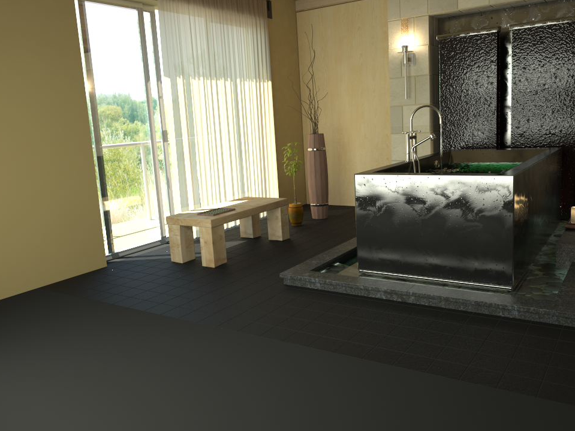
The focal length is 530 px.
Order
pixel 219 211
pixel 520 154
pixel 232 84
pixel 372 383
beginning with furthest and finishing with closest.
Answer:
1. pixel 232 84
2. pixel 520 154
3. pixel 219 211
4. pixel 372 383

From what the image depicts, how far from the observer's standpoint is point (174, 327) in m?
3.13

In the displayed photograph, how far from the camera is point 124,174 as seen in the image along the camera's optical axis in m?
4.92

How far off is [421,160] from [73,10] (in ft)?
10.2

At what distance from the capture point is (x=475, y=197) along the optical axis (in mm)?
3320

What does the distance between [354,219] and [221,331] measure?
326cm

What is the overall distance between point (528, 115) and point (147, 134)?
375 cm

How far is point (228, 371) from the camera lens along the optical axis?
2.53m

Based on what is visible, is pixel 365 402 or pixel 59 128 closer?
pixel 365 402

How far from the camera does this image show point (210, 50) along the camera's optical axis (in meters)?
5.49

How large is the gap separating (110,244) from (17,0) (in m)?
2.10

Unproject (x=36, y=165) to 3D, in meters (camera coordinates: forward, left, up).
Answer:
(4.03, 1.90, 0.38)

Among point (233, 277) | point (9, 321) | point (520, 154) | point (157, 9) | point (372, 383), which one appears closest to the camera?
point (372, 383)

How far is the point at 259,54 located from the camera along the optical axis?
6.17 m

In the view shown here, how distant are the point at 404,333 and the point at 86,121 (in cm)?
308

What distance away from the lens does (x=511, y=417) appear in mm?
2018

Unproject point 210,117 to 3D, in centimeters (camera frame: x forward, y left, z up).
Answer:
(554, 80, 102)

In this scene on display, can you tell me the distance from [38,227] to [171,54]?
2063 mm

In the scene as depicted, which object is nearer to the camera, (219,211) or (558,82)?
(219,211)

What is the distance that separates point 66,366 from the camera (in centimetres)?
270

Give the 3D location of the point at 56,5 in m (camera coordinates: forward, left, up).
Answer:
(4.10, 1.78, 1.62)

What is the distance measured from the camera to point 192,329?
3.07 meters

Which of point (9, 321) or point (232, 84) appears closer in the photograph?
point (9, 321)
